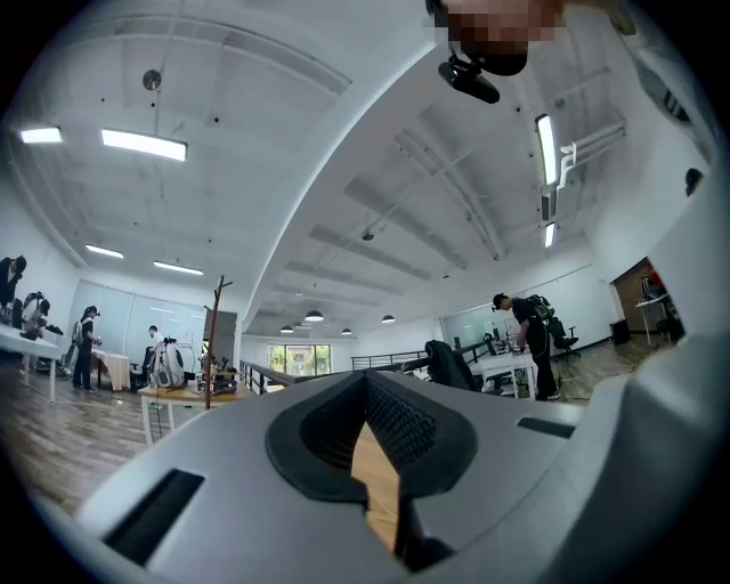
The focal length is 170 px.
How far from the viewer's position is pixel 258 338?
5.167 meters

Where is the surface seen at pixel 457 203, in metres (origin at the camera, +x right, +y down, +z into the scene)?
(1.672, -1.536, 2.646)

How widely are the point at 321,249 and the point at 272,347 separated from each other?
3.780m

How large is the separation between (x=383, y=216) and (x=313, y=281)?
2758 mm

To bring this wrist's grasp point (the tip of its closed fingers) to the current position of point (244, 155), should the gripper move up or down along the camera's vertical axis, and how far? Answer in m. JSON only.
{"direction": "up", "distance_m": 1.871}

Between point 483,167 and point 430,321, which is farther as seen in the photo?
point 430,321

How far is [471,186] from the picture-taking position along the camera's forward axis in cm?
242.4

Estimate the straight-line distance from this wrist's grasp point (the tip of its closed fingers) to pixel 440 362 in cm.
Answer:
151.6

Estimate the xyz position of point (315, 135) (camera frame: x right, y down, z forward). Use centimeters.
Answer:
(-59.1, -190.5, 165.1)

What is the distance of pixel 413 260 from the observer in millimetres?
4572

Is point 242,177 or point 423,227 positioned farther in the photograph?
point 423,227

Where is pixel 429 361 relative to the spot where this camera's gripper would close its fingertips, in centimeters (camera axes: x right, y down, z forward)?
(57.5, 57.7, 129.8)

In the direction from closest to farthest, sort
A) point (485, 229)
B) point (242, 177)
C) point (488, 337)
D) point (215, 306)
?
point (215, 306)
point (242, 177)
point (488, 337)
point (485, 229)

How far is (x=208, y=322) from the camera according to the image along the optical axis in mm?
3683

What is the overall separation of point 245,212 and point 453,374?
3786mm

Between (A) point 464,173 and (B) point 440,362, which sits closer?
(B) point 440,362

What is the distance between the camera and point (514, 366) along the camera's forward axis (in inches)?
54.41

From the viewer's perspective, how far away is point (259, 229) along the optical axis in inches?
118.45

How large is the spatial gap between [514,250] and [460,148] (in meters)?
4.323

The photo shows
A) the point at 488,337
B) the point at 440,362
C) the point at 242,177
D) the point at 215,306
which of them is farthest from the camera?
the point at 488,337

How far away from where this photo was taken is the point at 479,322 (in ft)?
16.568

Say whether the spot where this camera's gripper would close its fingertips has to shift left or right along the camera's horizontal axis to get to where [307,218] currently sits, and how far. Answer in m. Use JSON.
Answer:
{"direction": "left", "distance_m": 0.441}

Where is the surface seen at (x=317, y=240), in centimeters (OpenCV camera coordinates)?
(-95.3, -104.0, 343.7)

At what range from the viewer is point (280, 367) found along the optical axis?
4916 mm

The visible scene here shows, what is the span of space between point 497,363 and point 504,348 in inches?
75.78

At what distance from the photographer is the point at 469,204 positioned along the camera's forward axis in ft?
8.739

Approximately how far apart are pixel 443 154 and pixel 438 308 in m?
4.715
